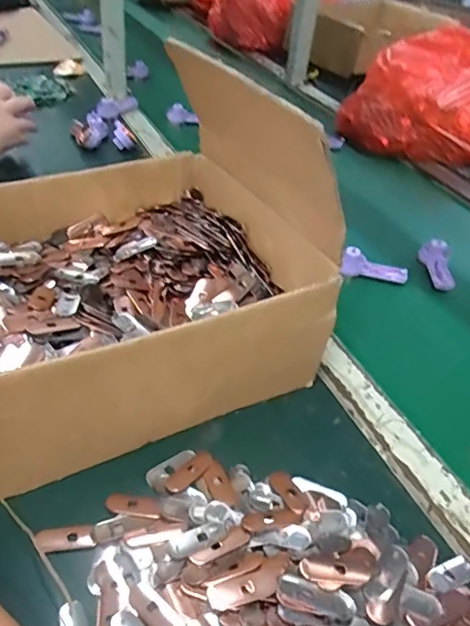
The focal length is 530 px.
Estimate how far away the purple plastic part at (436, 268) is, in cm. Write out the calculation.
Edges: (432, 239), (443, 292)
Physical span: about 7.3 cm
Apparent span = sqrt((443 - 432)^2 + (292 - 239)^2) = 54 px
Depth = focal length * physical span / apparent span = 530 * 7.3 / 54 = 71.6 cm
